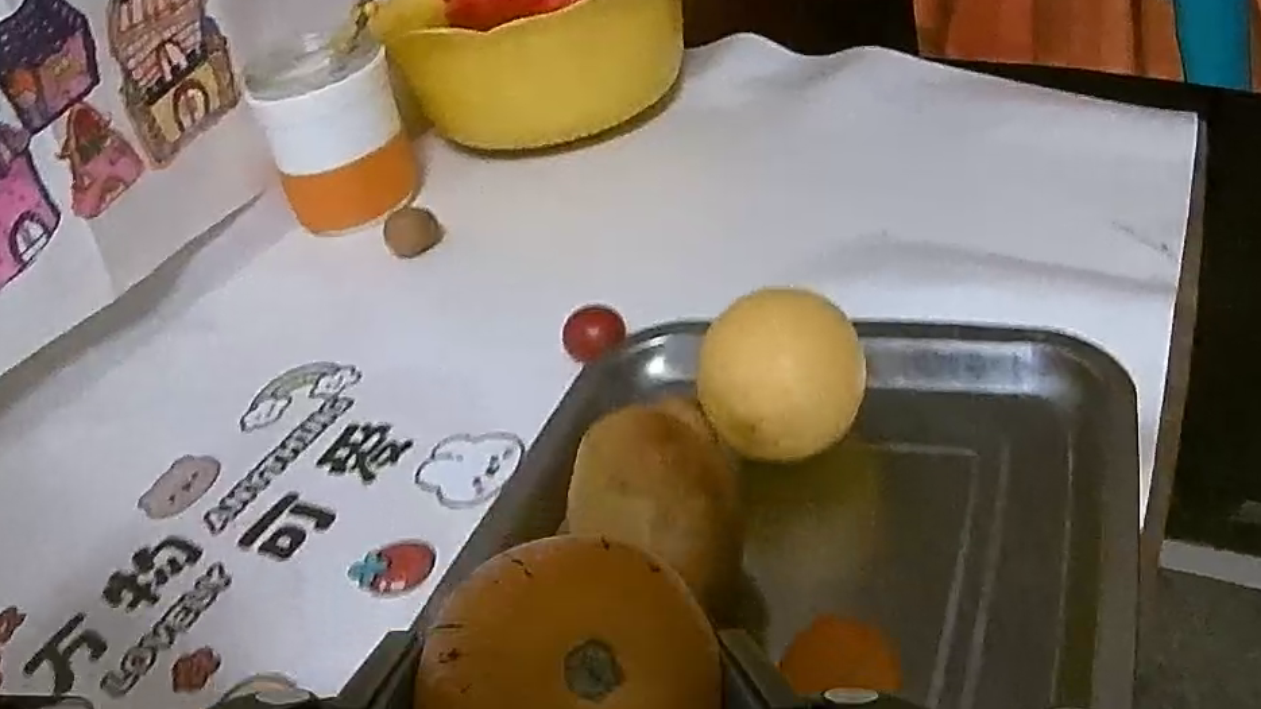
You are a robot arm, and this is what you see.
Viewed from the camera, which direction does the tan speckled round fruit at (784, 375) move if it trades places with the small red fruit at (590, 332): right or left?
Left.
Is the list [the tan speckled round fruit at (784, 375), the small red fruit at (590, 332)] already sorted by image x from largest to smallest, with x growing rightward?
Yes.
To tow the tray at (971, 520) further from the centre of the photo, which side of it should the rope be tied to, left or right?
Right.
